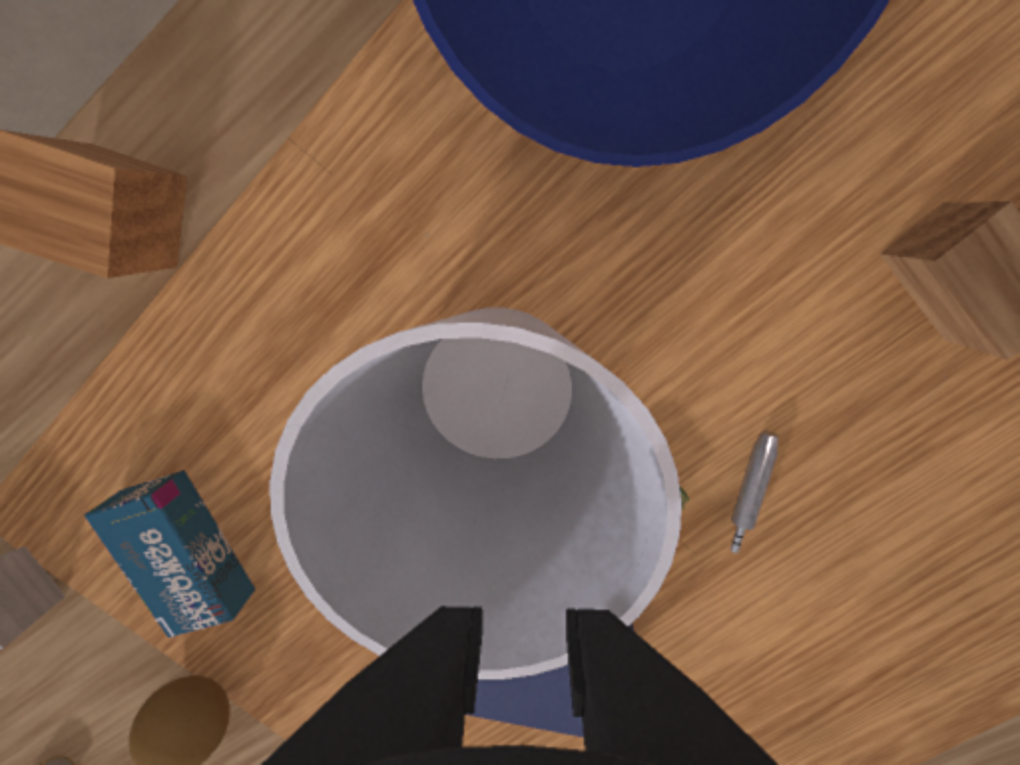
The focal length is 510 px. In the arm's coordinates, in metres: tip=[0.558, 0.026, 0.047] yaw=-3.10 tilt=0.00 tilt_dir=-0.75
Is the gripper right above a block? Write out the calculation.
Block: at (965, 273)
Spot straight below the gripper: (526, 427)
Offset right in the picture ≈ 0.134 m
Offset up in the picture ≈ 0.061 m
Picture right, in the arm's axes = (cos(yaw), sin(yaw)) = (cos(-3.10), sin(-3.10)) = (-0.999, -0.042)
Picture up, in the arm's axes = (-sin(yaw), cos(yaw)) = (0.042, -0.999)
Move = offset right × picture right + offset up × picture up = 0.134 × (-0.999, -0.042) + 0.061 × (0.042, -0.999) = (-0.131, -0.067) m
Target = tip + move = (0.558, 0.026) + (-0.131, -0.067) = (0.427, -0.041) m
Distance to move = √((-0.131)² + (-0.067)²) = 0.147 m
Lined up (within 0.02 m)? 0.147 ≥ 0.02, so no
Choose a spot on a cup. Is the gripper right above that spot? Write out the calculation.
Cup: at (475, 489)
Spot straight below the gripper: (526, 427)
Offset right in the picture ≈ -0.019 m
Offset up in the picture ≈ -0.016 m
Picture right, in the arm's axes = (cos(yaw), sin(yaw)) = (cos(-3.10), sin(-3.10)) = (-0.999, -0.042)
Picture up, in the arm's axes = (-sin(yaw), cos(yaw)) = (0.042, -0.999)
Move = offset right × picture right + offset up × picture up = -0.019 × (-0.999, -0.042) + (-0.016) × (0.042, -0.999) = (0.018, 0.017) m
Target = tip + move = (0.558, 0.026) + (0.018, 0.017) = (0.576, 0.043) m
Distance to move = √(0.018² + 0.017²) = 0.025 m
Lined up (within 0.02 m)? 0.025 ≥ 0.02, so no
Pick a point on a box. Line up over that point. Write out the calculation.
Box: at (172, 554)
Spot straight below the gripper: (526, 427)
Offset right in the picture ≈ -0.144 m
Offset up in the picture ≈ -0.050 m
Picture right, in the arm's axes = (cos(yaw), sin(yaw)) = (cos(-3.10), sin(-3.10)) = (-0.999, -0.042)
Picture up, in the arm's axes = (-sin(yaw), cos(yaw)) = (0.042, -0.999)
Move = offset right × picture right + offset up × picture up = -0.144 × (-0.999, -0.042) + (-0.050) × (0.042, -0.999) = (0.142, 0.056) m
Target = tip + move = (0.558, 0.026) + (0.142, 0.056) = (0.700, 0.082) m
Distance to move = √(0.142² + 0.056²) = 0.153 m
Lined up before moving (within 0.02 m)? 0.153 ≥ 0.02, so no
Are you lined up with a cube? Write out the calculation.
Cube: at (88, 206)
Spot straight below the gripper: (526, 427)
Offset right in the picture ≈ -0.132 m
Offset up in the picture ≈ 0.084 m
Picture right, in the arm's axes = (cos(yaw), sin(yaw)) = (cos(-3.10), sin(-3.10)) = (-0.999, -0.042)
Picture up, in the arm's axes = (-sin(yaw), cos(yaw)) = (0.042, -0.999)
Move = offset right × picture right + offset up × picture up = -0.132 × (-0.999, -0.042) + 0.084 × (0.042, -0.999) = (0.135, -0.078) m
Target = tip + move = (0.558, 0.026) + (0.135, -0.078) = (0.693, -0.052) m
Distance to move = √(0.135² + (-0.078)²) = 0.156 m
Lined up (within 0.02 m)? 0.156 ≥ 0.02, so no
